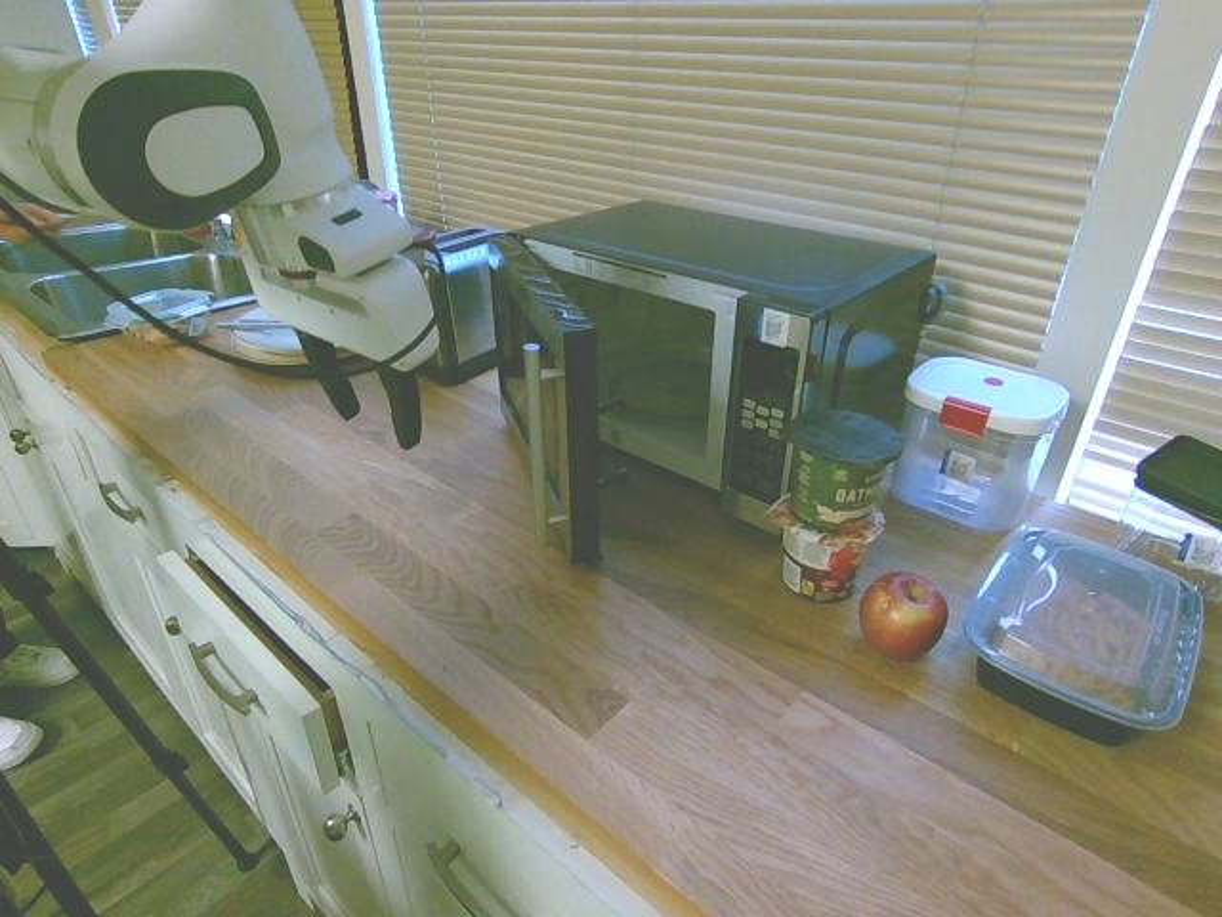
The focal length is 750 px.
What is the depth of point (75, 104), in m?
0.401
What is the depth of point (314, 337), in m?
0.637
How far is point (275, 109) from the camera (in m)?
0.473
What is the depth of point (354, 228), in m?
0.512
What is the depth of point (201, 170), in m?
0.431
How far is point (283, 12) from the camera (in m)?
0.463
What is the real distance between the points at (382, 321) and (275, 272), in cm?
14.1
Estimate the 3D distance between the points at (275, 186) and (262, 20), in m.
0.096
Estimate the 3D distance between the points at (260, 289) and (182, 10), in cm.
23.5
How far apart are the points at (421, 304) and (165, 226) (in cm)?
16.2
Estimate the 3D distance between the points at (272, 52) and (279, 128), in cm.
4.3
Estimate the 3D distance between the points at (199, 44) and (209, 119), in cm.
4.6
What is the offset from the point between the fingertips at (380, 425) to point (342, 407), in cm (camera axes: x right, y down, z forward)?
-3.8, -1.6, 1.0
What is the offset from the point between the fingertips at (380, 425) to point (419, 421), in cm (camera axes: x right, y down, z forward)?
4.2, -0.2, -3.2
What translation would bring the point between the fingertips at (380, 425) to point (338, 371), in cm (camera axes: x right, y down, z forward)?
-3.6, -4.7, -0.5
